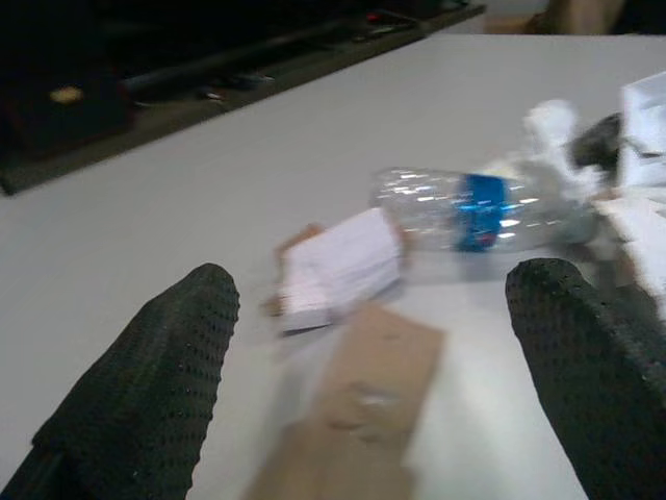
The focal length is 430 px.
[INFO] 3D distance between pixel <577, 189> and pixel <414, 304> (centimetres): 13.3
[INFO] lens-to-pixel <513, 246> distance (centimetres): 29.0
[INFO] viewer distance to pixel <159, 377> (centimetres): 6.3
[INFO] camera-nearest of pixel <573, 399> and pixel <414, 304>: pixel <573, 399>
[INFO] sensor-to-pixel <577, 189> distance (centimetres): 27.7
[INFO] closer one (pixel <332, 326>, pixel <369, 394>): pixel <369, 394>
